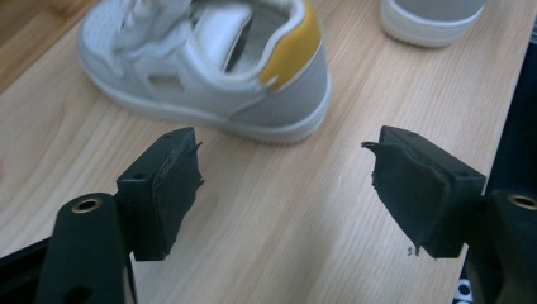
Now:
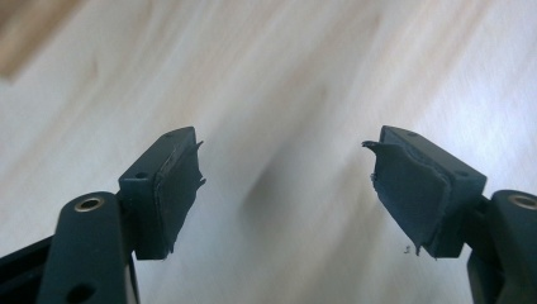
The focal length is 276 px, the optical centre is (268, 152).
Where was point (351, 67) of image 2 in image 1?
[242, 161]
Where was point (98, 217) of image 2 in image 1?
on the gripper
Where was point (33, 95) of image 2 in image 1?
out of view
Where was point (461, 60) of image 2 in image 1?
[328, 154]
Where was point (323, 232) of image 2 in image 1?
out of view
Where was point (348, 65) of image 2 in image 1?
[240, 158]
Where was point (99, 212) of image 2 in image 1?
on the gripper
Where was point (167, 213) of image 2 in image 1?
on the gripper
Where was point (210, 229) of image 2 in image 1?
out of view
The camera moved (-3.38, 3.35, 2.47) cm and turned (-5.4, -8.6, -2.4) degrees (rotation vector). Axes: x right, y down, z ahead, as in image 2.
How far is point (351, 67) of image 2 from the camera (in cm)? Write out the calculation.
In image 1: (242, 161)
Lens distortion: small
Without the rotation = (242, 161) rotated by (5.4, 8.6, 2.4) degrees = (284, 135)
Parallax in y = 135 - 67 = 68 px
Pixels from centre = 135 - 152 = -17 px
Depth = (focal length * move down - pixels from centre * move ahead) / parallax = (276 * 3.35 - (-17) * 2.47) / 68 = (924.6 - (-41.99)) / 68 = 966.59 / 68 = 14.2 cm
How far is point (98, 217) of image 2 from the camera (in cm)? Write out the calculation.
In image 1: it moves with the camera, so can't triangulate
Estimated depth ~ 6.6 cm
